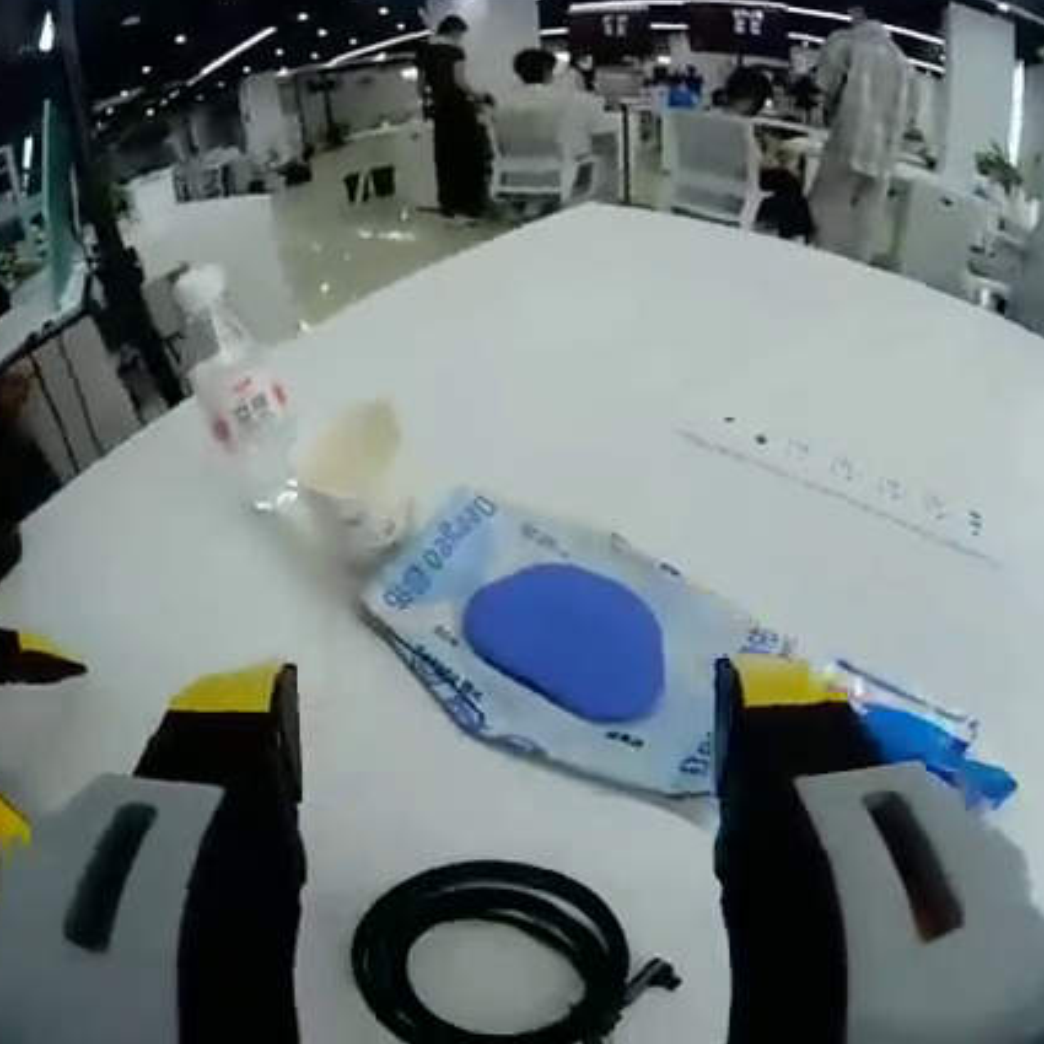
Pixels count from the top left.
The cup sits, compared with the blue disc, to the left in the photo.
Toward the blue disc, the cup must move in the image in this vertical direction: down.
